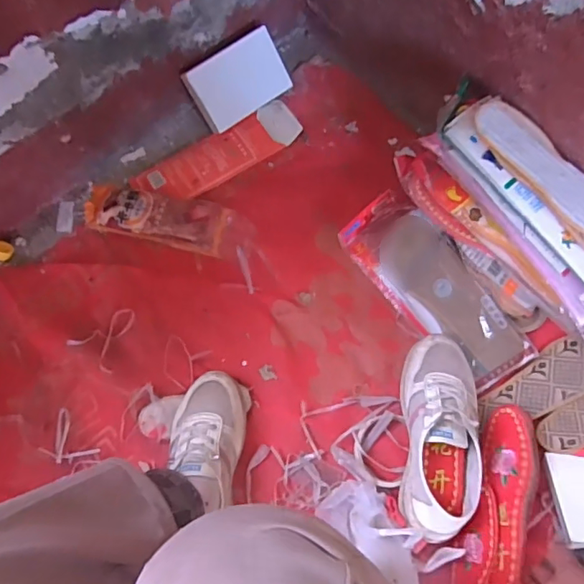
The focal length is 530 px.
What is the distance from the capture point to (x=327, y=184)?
0.863 meters

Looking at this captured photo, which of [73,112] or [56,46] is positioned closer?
[56,46]

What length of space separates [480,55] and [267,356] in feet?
1.618

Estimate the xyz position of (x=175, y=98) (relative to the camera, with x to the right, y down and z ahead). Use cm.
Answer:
(-19.5, -32.4, 89.1)

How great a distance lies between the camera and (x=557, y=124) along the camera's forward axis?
2.211 ft

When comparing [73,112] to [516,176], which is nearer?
[516,176]

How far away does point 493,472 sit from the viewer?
27.11 inches

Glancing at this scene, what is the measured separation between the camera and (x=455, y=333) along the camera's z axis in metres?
0.747

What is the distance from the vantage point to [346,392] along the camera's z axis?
72.6 cm

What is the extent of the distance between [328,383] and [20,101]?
21.72 inches

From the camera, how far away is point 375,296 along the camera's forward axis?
781 millimetres

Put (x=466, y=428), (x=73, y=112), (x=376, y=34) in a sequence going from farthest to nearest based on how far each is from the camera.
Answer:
(x=376, y=34), (x=73, y=112), (x=466, y=428)

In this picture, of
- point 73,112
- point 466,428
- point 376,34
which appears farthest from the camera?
point 376,34

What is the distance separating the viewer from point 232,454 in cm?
67.7

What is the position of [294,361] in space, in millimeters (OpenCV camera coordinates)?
(4, 98, 750)

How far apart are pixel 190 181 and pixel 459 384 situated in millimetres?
507

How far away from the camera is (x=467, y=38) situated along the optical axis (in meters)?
0.694

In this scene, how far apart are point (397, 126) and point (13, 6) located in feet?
1.918

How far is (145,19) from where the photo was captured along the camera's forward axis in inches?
28.97

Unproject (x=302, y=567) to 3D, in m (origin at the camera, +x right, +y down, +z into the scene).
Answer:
(0.005, 0.143, 0.275)

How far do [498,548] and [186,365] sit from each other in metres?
0.459

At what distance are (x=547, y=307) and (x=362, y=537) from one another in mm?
398

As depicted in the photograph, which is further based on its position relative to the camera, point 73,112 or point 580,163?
point 73,112
